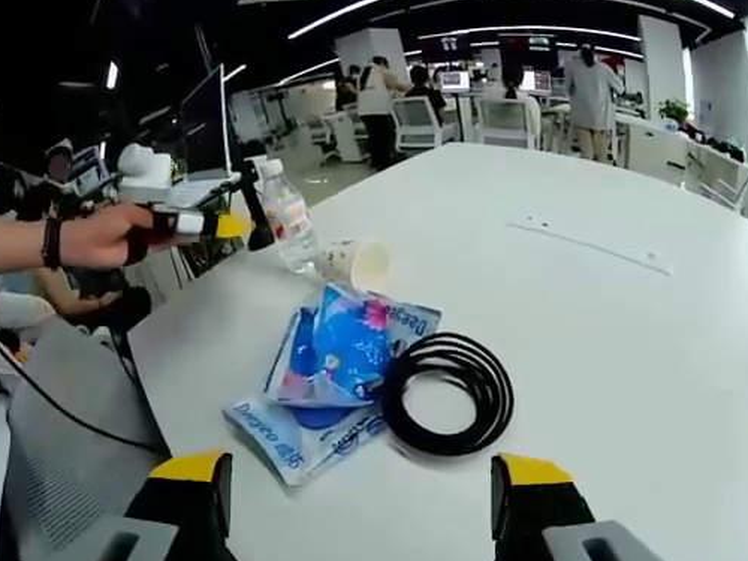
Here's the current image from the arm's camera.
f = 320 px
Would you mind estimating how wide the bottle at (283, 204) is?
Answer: 0.054 metres
